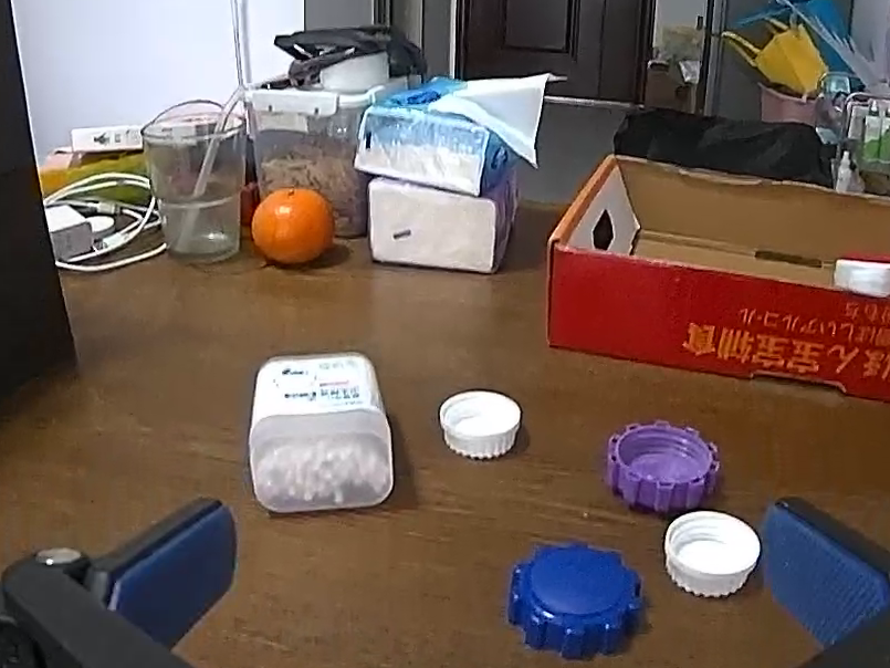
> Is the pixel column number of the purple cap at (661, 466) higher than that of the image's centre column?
Yes
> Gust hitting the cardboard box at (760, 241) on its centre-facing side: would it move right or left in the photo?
Right
